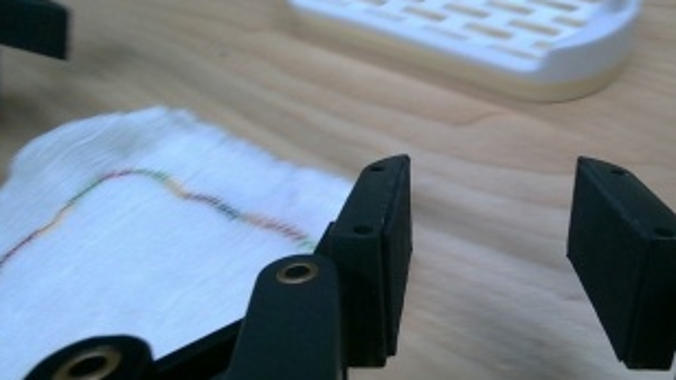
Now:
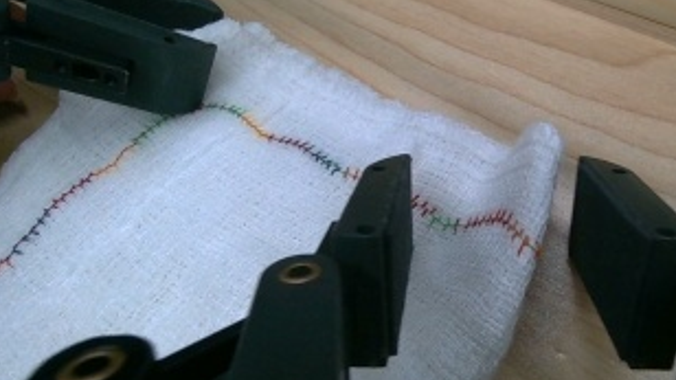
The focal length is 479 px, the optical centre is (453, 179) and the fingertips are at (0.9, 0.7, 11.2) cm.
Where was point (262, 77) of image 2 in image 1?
[183, 149]
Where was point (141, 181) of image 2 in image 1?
[77, 235]
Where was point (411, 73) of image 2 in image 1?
[303, 139]
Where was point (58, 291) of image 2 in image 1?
[8, 324]
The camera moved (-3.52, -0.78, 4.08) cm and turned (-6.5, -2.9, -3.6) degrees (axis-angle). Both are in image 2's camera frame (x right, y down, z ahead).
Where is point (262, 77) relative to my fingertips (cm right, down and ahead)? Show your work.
In image 1: (183, 149)
Lens distortion: small
Without the rotation = (183, 149) rotated by (6.5, 2.9, 3.6) degrees = (214, 79)
Shift in x = 214 - 262 = -48 px
Pixels from centre = 214 - 453 = -239 px
Depth = (focal length * move right - pixels from centre * move ahead) / shift = (479 * (-3.52) - (-239) * 4.08) / (-48) = (-1686.08 - (-975.12)) / (-48) = -710.96 / (-48) = 14.8 cm
Right of the camera = (x - centre x) * depth / focal length = (262 - 453) * 14.8 / 479 = -5.9 cm
Down from the camera = (y - centre y) * depth / focal length = (77 - 179) * 14.8 / 479 = -3.2 cm
From the fingertips = (right, down, depth) - fingertips = (-5.9, -3.2, 14.8) - (0.9, 0.7, 11.2) = (-6.8, -3.9, 3.6) cm
Between the fingers? no
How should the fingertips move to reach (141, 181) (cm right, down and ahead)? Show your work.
In image 1: (77, 235)
Lens distortion: small
Without the rotation = (77, 235) rotated by (6.5, 2.9, 3.6) degrees = (115, 157)
Shift in x = 115 - 141 = -26 px
Pixels from centre = 115 - 453 = -338 px
Depth = (focal length * move right - pixels from centre * move ahead) / shift = (479 * (-3.52) - (-338) * 4.08) / (-26) = (-1686.08 - (-1379.04)) / (-26) = -307.04 / (-26) = 11.8 cm
Right of the camera = (x - centre x) * depth / focal length = (141 - 453) * 11.8 / 479 = -7.7 cm
Down from the camera = (y - centre y) * depth / focal length = (181 - 179) * 11.8 / 479 = 0.0 cm
From the fingertips = (right, down, depth) - fingertips = (-7.7, 0.0, 11.8) - (0.9, 0.7, 11.2) = (-8.6, -0.7, 0.6) cm
Between the fingers? no
